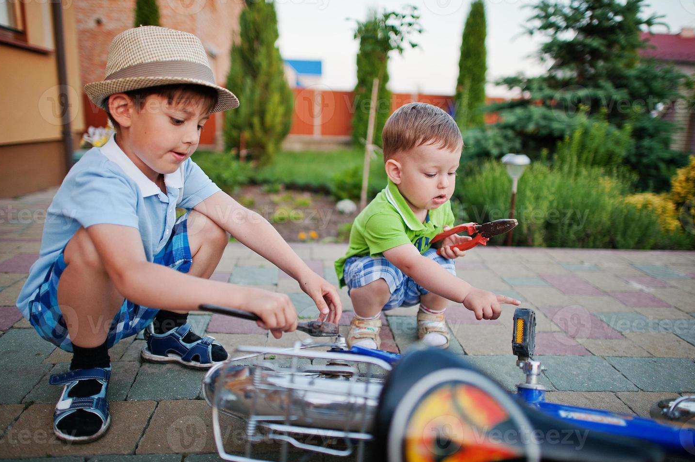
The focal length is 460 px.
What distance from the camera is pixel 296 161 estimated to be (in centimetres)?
920

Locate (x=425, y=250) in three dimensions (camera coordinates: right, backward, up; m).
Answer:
(0.35, -2.07, -0.09)

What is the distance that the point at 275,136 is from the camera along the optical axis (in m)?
7.55

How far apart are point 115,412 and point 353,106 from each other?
1207 cm

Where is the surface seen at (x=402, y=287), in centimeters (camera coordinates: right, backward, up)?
(24, -201, -25)

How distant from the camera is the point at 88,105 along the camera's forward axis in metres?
9.50

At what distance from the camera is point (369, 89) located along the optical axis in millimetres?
11587

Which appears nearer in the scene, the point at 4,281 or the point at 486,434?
the point at 486,434

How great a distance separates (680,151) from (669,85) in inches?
39.3

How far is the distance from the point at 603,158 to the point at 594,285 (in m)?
3.15

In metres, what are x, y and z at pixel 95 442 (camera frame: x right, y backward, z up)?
(-0.74, -1.36, -0.62)

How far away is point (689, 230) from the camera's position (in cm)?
458

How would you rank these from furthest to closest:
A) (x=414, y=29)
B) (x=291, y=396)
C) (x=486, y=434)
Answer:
1. (x=414, y=29)
2. (x=291, y=396)
3. (x=486, y=434)

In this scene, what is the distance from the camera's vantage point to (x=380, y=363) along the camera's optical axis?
113 centimetres

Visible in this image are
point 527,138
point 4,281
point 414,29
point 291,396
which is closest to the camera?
point 291,396

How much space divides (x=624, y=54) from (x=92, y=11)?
11.1m

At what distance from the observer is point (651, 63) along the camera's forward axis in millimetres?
6448

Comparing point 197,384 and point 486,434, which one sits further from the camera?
point 197,384

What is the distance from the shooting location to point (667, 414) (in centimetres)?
130

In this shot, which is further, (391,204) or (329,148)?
(329,148)

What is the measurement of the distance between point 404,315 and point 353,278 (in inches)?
26.1

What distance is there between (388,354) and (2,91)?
505 centimetres

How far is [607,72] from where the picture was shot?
650 cm
